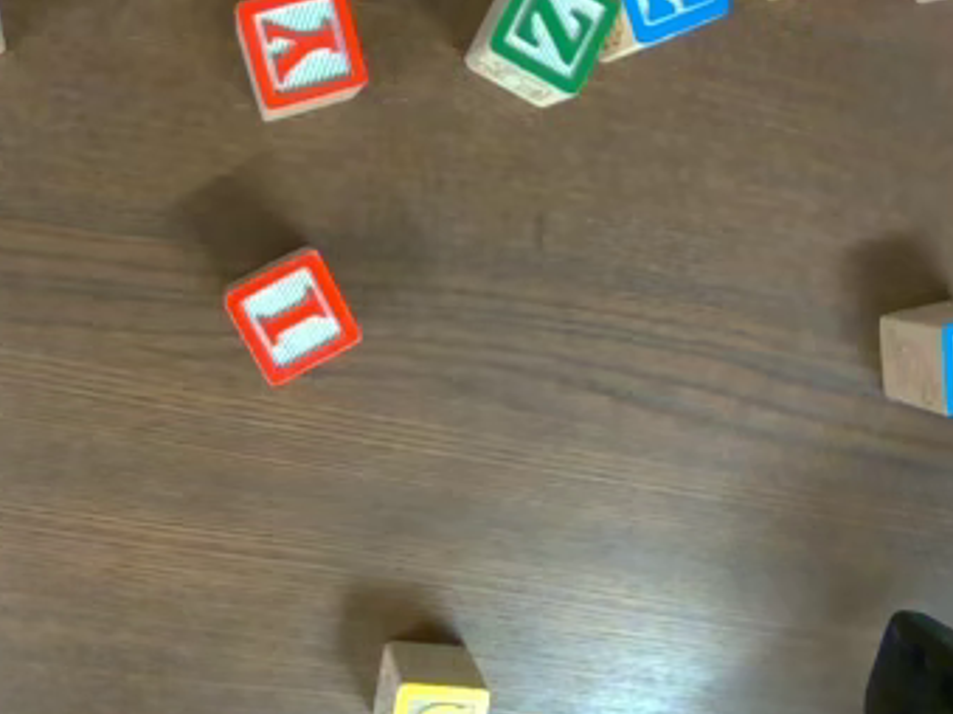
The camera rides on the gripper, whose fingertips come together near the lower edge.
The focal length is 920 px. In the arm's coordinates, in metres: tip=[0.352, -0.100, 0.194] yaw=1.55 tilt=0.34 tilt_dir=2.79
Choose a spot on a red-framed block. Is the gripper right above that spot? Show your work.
Red-framed block: at (285, 304)
Where the gripper would land: (287, 386)
Gap right in the picture ~ -0.002 m
Gap up in the picture ~ 0.029 m
Picture right, in the arm's axes = (cos(yaw), sin(yaw)) = (cos(1.55), sin(1.55)) = (0.021, 1.000)
Picture up, in the arm's axes = (-sin(yaw), cos(yaw)) = (-1.000, 0.021)
Move = gap right * picture right + gap up * picture up = -0.002 * (0.021, 1.000) + 0.029 * (-1.000, 0.021) = (-0.029, -0.001) m
New position = tip + move = (0.352, -0.100) + (-0.029, -0.001) = (0.323, -0.101) m
Distance to move = sqrt((-0.029)**2 + (-0.001)**2) = 0.029 m
Lined up (within 0.02 m)? 0.029 >= 0.02, so no
